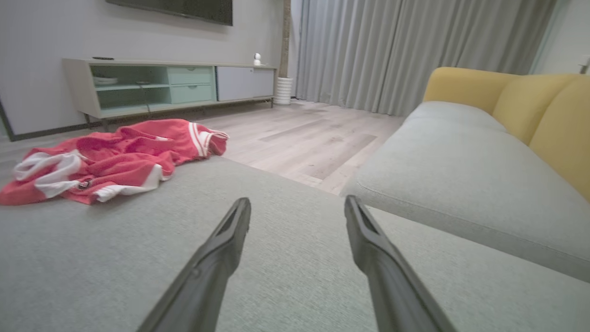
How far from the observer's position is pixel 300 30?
150.46 inches

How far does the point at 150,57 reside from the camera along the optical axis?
2071 mm

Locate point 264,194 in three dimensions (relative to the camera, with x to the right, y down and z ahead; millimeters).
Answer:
(-48, 45, 361)

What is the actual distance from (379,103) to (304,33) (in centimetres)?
163.1

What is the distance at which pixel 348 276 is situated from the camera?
216 millimetres

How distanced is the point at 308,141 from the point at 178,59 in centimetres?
151.3

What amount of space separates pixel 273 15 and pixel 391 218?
11.573 ft

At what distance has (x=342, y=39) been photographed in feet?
11.61

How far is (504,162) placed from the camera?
644 millimetres

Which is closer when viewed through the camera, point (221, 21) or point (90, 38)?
point (90, 38)

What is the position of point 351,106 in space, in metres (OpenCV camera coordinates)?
(0.889, -0.928, 3.743)

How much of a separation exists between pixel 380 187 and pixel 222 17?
2.68 m

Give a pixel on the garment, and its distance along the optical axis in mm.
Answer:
[110, 159], 358 mm

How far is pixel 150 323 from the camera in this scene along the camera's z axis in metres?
0.05

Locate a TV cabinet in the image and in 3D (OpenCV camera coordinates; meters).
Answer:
(167,83), at (-1.037, -0.667, 1.924)

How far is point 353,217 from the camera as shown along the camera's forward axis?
0.09 meters

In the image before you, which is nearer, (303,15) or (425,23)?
(425,23)

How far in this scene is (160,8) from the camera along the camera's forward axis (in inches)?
77.42
